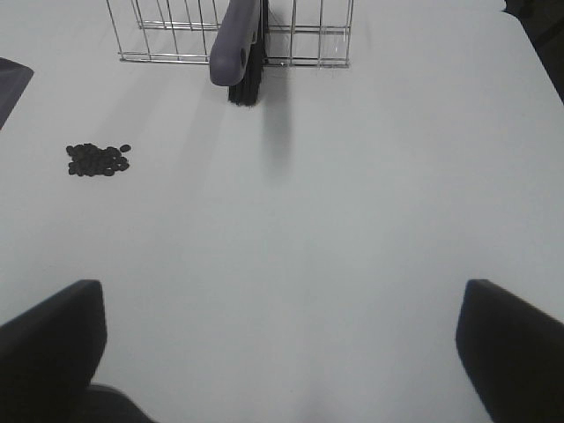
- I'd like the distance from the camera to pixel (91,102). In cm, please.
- 52.8 cm.
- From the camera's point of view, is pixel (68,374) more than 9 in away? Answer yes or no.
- No.
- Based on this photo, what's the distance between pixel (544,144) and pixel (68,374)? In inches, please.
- 20.5 in.
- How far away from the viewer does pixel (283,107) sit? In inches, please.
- 20.7 in.
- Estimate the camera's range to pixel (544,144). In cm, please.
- 48.8 cm.
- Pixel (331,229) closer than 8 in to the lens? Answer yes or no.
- No.
